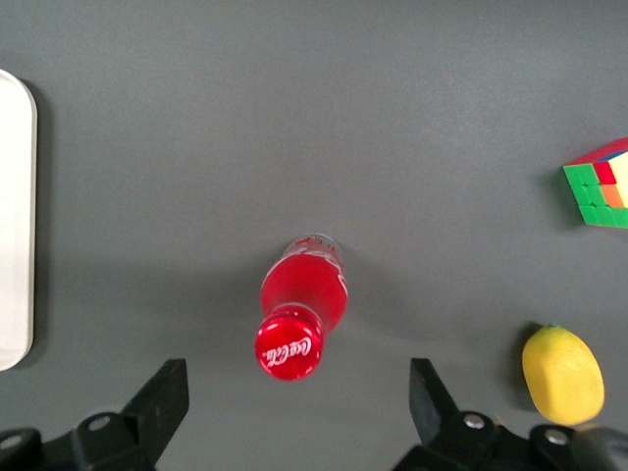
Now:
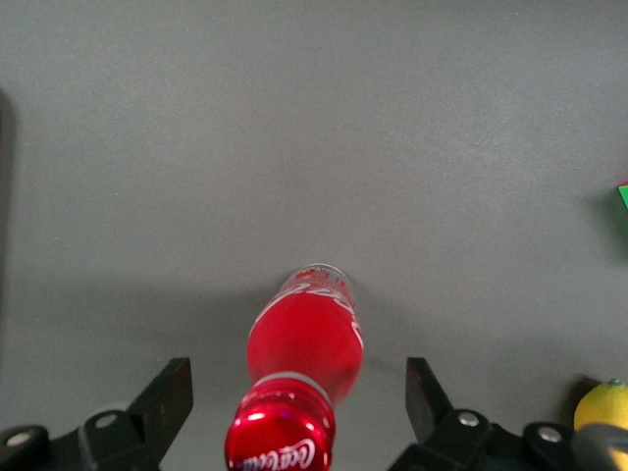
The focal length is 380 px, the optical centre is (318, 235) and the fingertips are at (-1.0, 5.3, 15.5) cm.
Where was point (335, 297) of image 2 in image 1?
[326, 257]
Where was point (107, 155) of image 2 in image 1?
[132, 144]
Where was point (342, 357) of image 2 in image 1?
[330, 298]
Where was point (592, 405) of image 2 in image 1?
[535, 344]
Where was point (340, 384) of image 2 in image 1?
[329, 316]
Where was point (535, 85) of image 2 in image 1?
[495, 80]
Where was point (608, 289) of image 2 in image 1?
[552, 251]
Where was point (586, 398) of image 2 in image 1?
[531, 339]
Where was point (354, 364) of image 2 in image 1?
[340, 306]
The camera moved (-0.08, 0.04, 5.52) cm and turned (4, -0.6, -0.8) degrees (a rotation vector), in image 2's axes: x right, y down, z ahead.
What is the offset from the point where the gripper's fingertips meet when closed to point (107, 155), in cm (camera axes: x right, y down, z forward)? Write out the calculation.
Same point in image 1: (132, 144)
Lens distortion: small
Without the rotation = (132, 144) rotated by (-4, 0.6, 0.8) degrees = (141, 170)
Parallax in x = 141 − 107 = 34 px
Pixels from centre = 141 − 318 = -177 px
Depth = (focal length × move right − pixels from centre × move ahead) / parallax = (380 × (-0.08) − (-177) × 5.52) / 34 = (-30.4 − (-977.04)) / 34 = 946.64 / 34 = 27.8 cm
Right of the camera ≈ -15.6 cm
Down from the camera ≈ -6.0 cm
Offset = (right, down, depth) − fingertips = (-15.6, -6.0, 27.8) − (-1.0, 5.3, 15.5) = (-14.6, -11.3, 12.3) cm
If I closed now, would that point be between the fingertips? no
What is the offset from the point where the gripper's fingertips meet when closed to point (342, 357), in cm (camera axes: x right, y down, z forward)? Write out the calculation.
Same point in image 1: (330, 298)
Lens distortion: small
Without the rotation = (330, 298) rotated by (-4, 0.6, 0.8) degrees = (333, 326)
Parallax in y = 326 − 357 = -31 px
Pixels from centre = 326 − 235 = 91 px
Depth = (focal length × move down − pixels from centre × move ahead) / parallax = (380 × 0.04 − 91 × 5.52) / (-31) = (15.2 − 502.32) / (-31) = -487.12 / (-31) = 15.7 cm
Right of the camera = (x − centre x) × depth / focal length = (342 − 318) × 15.7 / 380 = 1.0 cm
Down from the camera = (y − centre y) × depth / focal length = (357 − 235) × 15.7 / 380 = 5.0 cm
Offset = (right, down, depth) − fingertips = (1.0, 5.0, 15.7) − (-1.0, 5.3, 15.5) = (2.0, -0.3, 0.2) cm
If I closed now, would that point be between the fingertips? yes
